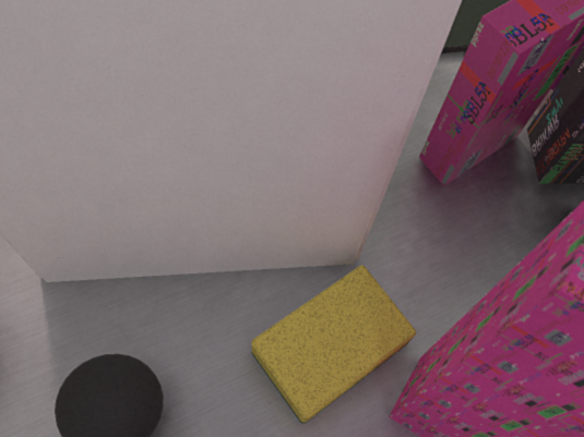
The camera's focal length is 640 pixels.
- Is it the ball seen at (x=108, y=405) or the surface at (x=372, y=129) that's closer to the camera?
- the surface at (x=372, y=129)
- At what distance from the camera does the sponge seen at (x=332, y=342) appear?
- 459 mm
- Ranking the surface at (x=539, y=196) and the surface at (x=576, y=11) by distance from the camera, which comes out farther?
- the surface at (x=539, y=196)
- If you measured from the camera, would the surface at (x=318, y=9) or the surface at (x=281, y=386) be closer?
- the surface at (x=318, y=9)
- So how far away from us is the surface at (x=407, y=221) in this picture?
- 539 mm
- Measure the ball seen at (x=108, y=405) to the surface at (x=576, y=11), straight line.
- 393 mm
